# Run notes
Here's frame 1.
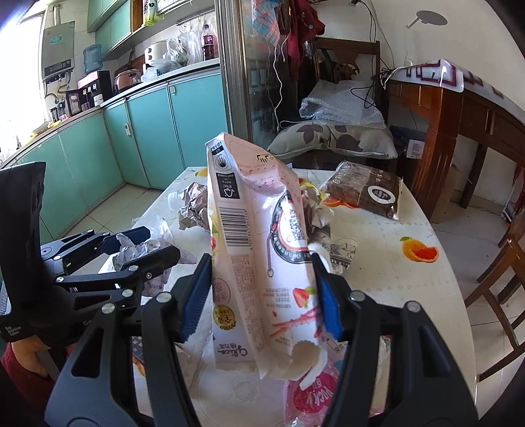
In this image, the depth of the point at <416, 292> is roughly 17.7 centimetres.
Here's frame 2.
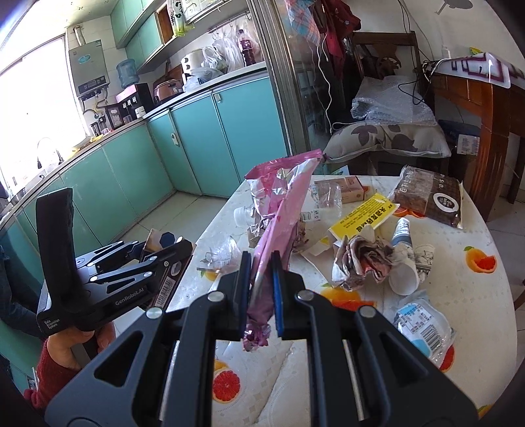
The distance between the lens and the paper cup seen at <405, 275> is 16.2 centimetres.
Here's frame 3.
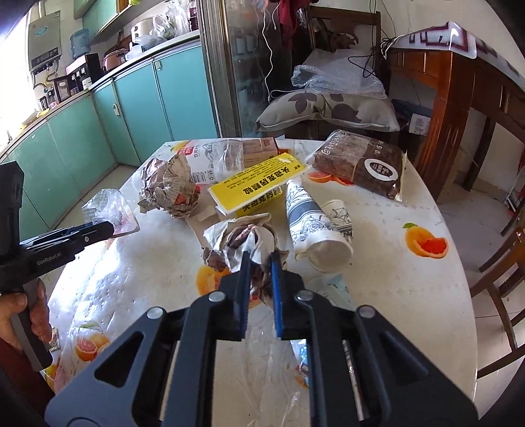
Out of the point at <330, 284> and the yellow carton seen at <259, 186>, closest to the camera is the point at <330, 284>.
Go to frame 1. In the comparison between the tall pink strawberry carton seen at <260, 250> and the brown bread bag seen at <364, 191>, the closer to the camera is the tall pink strawberry carton.
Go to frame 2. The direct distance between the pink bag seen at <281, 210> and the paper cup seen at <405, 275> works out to 15.8 centimetres.
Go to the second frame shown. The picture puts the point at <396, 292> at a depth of 17.7 centimetres.
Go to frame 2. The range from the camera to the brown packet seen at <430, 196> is 24.4 centimetres.
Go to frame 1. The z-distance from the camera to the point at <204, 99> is 78.8 centimetres.
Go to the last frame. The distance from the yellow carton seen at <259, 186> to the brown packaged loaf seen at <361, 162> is 15.4 centimetres.
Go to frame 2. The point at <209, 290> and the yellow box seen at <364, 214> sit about 23.1 centimetres from each other.
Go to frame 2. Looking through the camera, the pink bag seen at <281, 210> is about 13.0 centimetres away.
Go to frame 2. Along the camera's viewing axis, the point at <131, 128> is 125.8 centimetres out.
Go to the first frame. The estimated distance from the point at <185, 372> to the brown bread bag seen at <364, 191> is 35.4 centimetres.
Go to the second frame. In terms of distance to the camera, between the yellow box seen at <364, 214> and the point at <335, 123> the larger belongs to the point at <335, 123>.
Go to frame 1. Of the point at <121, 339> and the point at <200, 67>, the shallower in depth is the point at <121, 339>.
